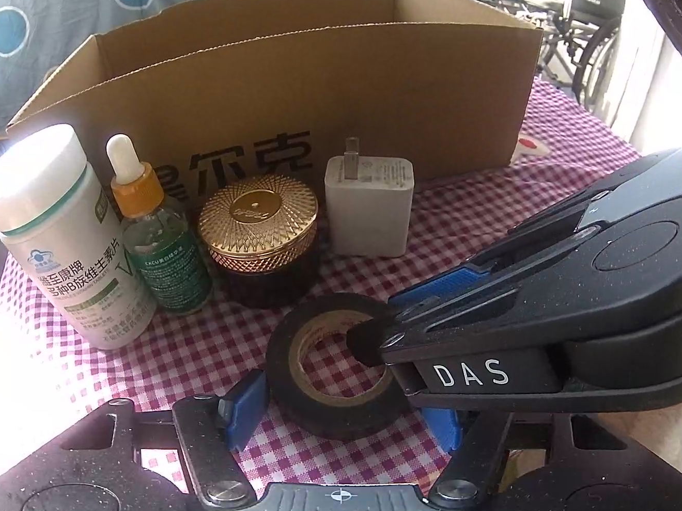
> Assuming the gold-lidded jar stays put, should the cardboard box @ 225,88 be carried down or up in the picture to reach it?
down
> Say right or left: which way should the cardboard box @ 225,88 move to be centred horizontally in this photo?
right
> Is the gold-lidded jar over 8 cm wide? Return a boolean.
false
